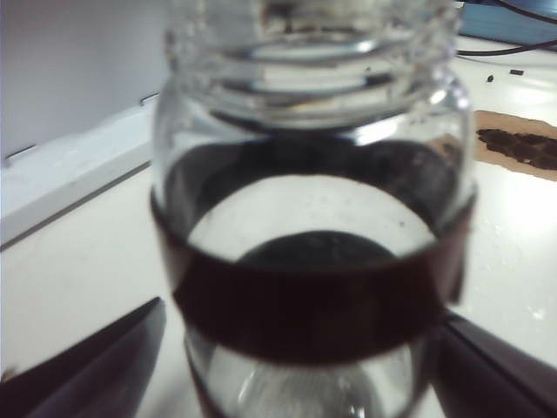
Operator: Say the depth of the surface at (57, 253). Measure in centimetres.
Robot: 22.6 cm
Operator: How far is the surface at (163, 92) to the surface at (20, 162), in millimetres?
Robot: 109 mm
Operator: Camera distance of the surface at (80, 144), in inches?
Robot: 10.9 in
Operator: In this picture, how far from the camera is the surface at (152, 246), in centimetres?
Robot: 22.4 cm
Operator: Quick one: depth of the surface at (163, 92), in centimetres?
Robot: 30.3 cm
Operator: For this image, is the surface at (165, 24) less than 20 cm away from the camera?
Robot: No
